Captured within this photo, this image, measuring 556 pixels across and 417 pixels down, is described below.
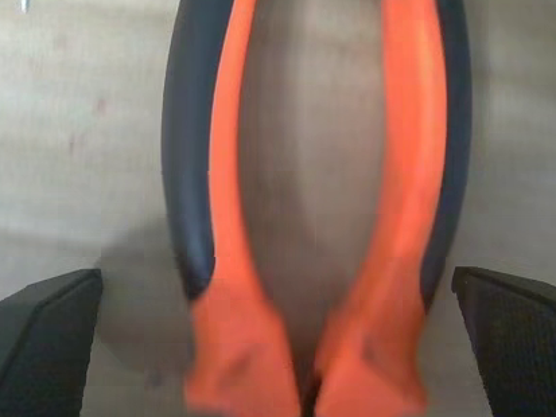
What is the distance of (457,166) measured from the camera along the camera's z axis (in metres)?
0.094

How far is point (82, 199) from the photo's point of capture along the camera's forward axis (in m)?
0.100

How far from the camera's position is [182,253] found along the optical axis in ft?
0.287

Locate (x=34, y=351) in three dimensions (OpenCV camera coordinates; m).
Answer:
(-0.033, 0.019, 0.068)

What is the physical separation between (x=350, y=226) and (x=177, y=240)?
1.39 inches

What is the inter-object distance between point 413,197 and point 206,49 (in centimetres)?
4.2

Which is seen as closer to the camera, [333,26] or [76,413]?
[76,413]

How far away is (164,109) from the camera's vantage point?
8.9 cm

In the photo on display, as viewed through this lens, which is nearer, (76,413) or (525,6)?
(76,413)

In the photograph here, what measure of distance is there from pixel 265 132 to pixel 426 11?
3.4 centimetres

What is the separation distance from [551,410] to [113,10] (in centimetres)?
10.0

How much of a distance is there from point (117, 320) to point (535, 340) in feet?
0.236

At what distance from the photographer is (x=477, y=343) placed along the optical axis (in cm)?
9.0

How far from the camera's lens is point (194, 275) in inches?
3.42

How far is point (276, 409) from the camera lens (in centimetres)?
8.7

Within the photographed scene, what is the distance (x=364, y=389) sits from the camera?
0.291 ft

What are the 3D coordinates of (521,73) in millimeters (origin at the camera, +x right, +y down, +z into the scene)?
(49, -27, 114)

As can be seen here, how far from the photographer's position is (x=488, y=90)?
113 mm

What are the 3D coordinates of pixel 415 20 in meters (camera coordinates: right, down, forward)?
(0.023, -0.032, 0.093)

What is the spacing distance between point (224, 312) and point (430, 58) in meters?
0.054

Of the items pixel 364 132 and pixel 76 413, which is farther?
pixel 364 132
